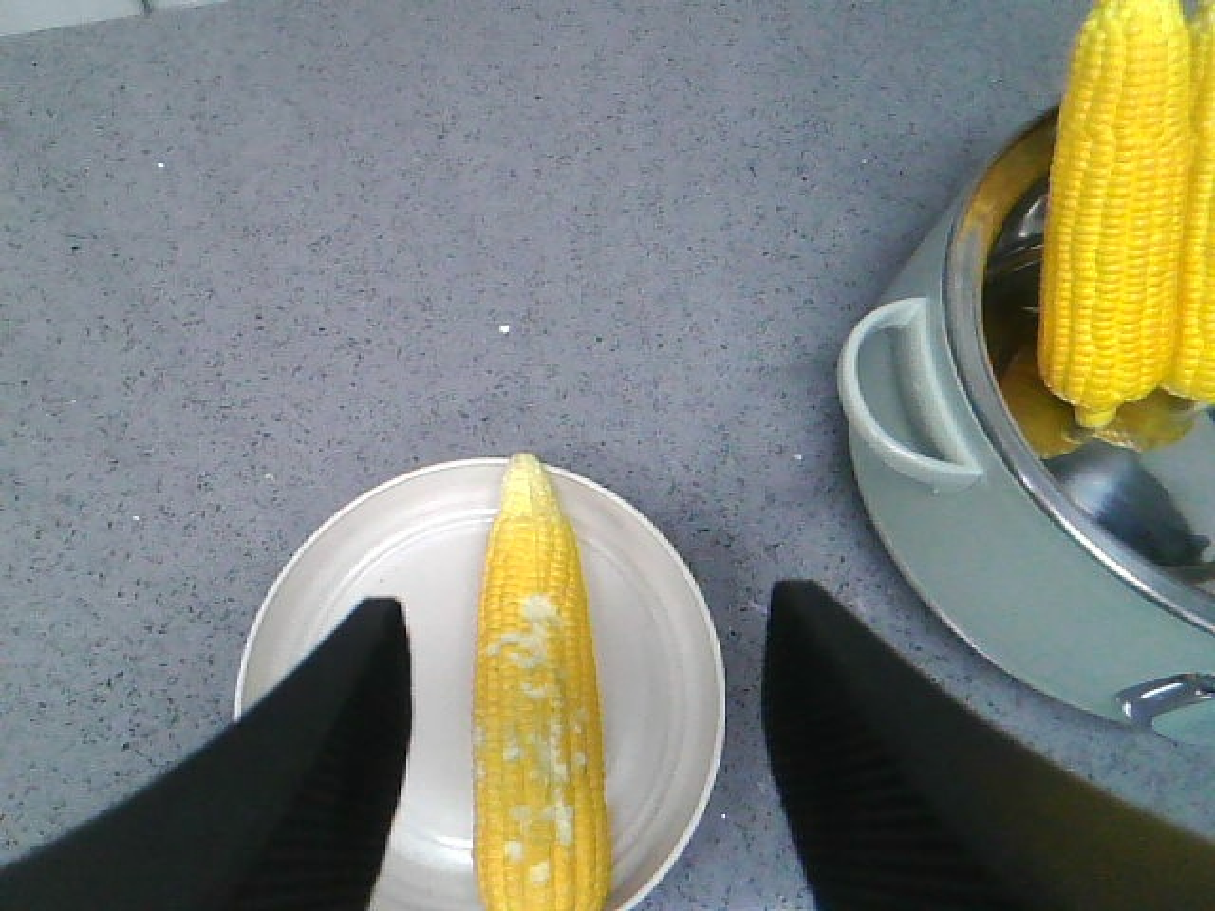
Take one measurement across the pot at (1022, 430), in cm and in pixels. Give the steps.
True size ≈ 20.6 cm
Endpoints: (924, 241), (1182, 738)
Apparent size = sqrt((1182 - 924)^2 + (738 - 241)^2) = 560 px
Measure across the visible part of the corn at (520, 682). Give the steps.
True size ≈ 4.7 cm
Endpoints: (476, 683), (595, 681)
Apparent size = sqrt((595 - 476)^2 + (683 - 681)^2) = 119 px
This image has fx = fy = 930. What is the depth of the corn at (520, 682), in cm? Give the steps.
Depth = focal length * true size / apparent size = 930 * 4.7 / 119 = 36.7 cm
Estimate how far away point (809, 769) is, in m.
0.103
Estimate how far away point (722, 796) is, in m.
0.391
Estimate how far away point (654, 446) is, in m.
0.453
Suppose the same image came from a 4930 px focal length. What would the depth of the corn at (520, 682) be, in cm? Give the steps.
Depth = focal length * true size / apparent size = 4930 * 4.7 / 119 = 194.7 cm
